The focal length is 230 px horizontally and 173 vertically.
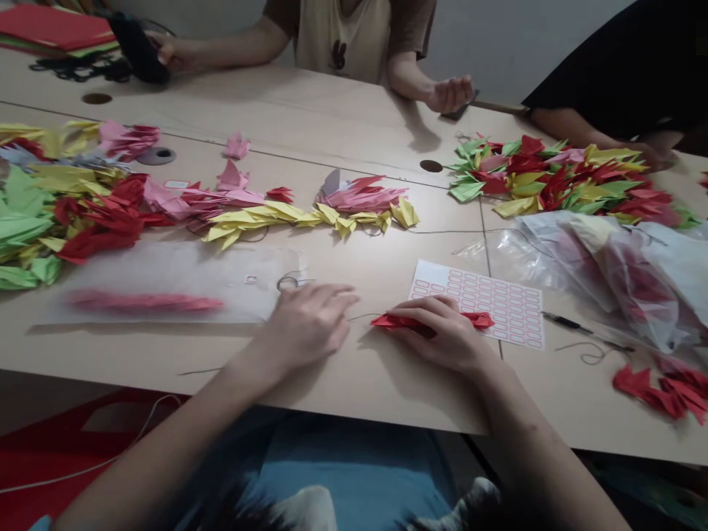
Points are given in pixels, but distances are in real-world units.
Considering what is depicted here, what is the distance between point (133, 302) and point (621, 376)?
0.637m

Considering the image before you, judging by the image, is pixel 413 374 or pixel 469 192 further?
pixel 469 192

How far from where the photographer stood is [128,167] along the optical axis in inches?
13.09

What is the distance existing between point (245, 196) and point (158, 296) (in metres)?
0.223

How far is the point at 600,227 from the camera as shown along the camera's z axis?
43.6 centimetres

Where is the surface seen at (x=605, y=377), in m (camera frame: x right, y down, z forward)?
(0.342, 0.203, 0.332)

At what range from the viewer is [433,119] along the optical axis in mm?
639

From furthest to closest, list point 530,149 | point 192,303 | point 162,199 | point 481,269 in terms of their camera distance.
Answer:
point 530,149 > point 481,269 > point 162,199 > point 192,303

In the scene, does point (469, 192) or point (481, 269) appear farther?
point (469, 192)

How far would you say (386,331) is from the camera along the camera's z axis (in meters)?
0.292

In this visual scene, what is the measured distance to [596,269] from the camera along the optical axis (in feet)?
1.345

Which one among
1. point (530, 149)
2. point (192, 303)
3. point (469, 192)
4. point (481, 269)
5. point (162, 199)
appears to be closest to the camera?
point (192, 303)

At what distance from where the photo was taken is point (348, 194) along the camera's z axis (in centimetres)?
38.0

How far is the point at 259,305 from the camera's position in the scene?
284 mm

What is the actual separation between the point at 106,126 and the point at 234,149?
0.721 ft

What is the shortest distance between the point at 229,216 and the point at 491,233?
1.443 feet

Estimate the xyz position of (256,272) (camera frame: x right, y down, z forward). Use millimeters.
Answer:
(-135, 14, 312)

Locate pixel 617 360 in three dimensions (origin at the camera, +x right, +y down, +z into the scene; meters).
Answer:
(0.377, 0.181, 0.350)

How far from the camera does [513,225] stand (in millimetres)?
459

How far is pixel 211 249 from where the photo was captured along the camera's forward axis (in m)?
0.319

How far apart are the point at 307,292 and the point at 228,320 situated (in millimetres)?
109

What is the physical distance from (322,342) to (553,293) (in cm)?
39.4
